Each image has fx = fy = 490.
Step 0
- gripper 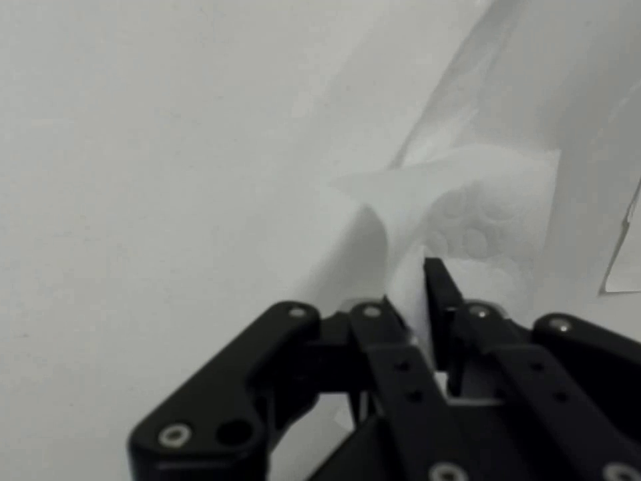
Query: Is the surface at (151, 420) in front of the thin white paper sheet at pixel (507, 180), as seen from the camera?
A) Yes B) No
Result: A
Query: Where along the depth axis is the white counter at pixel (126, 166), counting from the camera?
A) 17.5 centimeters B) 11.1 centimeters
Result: A
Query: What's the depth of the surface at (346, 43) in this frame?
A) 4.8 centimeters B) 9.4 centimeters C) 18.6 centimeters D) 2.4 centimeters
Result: C
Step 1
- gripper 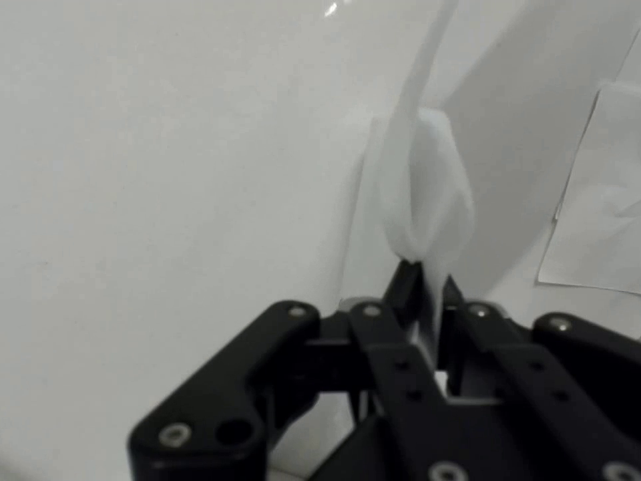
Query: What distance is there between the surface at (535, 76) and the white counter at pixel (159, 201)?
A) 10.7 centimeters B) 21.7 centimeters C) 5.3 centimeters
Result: B
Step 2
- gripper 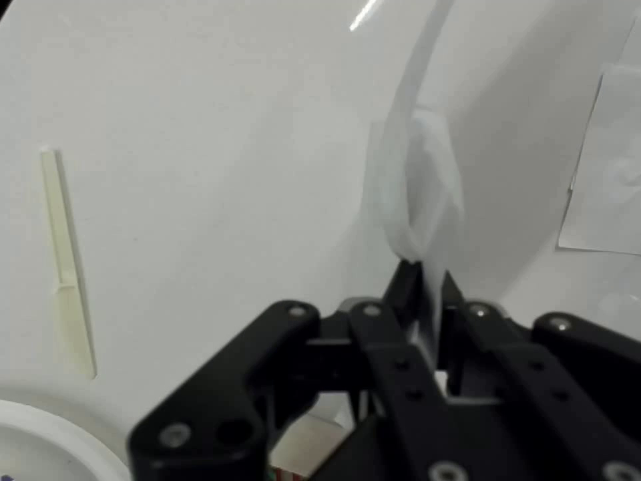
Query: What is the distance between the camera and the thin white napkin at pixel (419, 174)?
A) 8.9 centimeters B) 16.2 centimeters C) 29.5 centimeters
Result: B
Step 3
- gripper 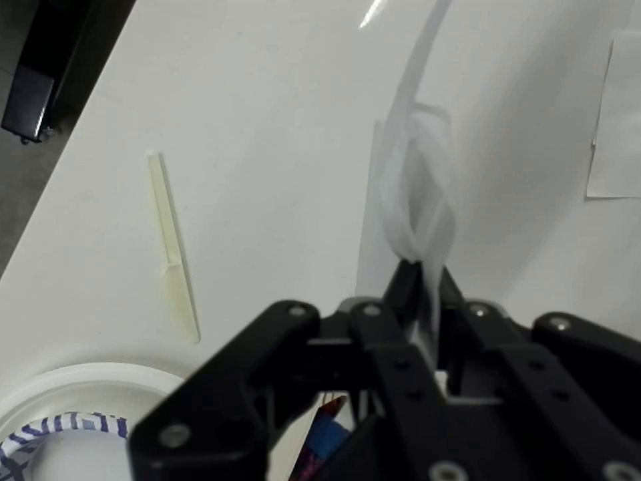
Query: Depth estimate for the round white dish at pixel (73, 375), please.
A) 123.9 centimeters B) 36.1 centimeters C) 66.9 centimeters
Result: B
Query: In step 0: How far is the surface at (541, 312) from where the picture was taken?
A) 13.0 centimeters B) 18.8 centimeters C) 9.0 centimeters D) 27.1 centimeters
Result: D
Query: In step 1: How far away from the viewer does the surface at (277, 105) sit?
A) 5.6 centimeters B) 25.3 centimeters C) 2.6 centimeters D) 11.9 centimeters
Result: B
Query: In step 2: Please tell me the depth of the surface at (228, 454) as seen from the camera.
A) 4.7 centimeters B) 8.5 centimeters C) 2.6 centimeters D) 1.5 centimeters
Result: B
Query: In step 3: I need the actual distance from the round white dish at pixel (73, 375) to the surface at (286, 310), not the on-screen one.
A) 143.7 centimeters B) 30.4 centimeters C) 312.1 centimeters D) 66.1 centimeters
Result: B
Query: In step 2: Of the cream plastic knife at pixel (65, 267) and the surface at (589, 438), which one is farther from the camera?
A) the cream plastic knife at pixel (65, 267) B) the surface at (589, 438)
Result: A
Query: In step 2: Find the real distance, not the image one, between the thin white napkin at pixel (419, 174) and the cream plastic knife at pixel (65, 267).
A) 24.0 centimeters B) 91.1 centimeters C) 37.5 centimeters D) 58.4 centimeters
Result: A
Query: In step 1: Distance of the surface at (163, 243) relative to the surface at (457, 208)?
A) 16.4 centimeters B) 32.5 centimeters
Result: A
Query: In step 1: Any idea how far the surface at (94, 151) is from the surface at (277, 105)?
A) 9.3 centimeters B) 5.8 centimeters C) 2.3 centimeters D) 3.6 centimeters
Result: A
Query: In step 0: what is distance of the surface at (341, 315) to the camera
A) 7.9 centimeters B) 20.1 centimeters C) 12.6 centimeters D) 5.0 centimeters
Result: C
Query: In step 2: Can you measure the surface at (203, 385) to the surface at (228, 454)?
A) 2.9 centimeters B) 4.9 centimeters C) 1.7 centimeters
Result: C
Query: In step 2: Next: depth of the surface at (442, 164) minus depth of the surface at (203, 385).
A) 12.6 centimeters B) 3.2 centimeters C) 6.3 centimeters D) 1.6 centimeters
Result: C
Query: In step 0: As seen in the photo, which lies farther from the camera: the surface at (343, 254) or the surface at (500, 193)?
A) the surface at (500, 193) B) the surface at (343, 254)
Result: B
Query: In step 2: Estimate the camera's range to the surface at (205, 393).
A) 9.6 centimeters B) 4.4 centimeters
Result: A
